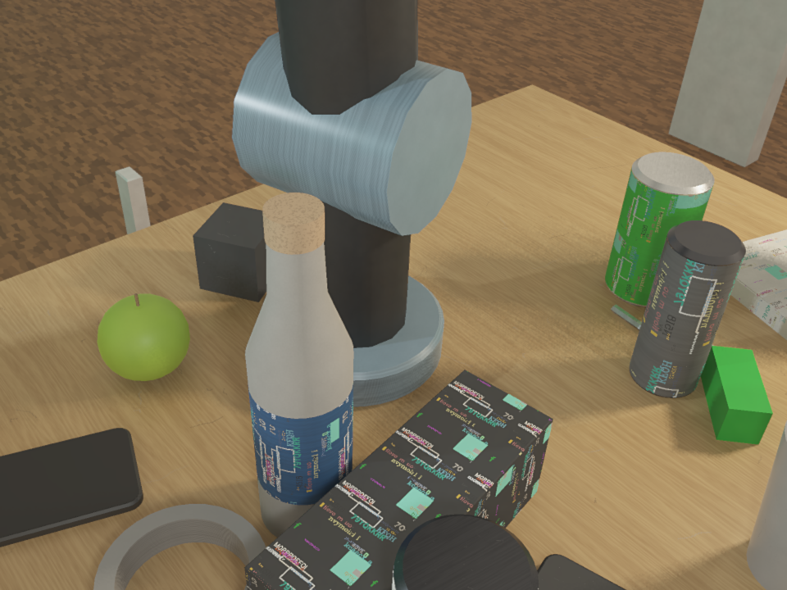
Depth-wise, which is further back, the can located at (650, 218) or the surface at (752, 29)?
the surface at (752, 29)
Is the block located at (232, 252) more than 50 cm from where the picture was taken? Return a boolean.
true
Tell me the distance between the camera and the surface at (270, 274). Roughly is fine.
42 cm
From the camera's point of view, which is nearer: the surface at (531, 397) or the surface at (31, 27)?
the surface at (531, 397)
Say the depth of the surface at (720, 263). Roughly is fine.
56 cm
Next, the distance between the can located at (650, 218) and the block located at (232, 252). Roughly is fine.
34 cm
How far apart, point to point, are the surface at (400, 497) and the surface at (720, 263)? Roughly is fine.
27 cm
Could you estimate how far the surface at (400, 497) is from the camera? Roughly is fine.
46 cm
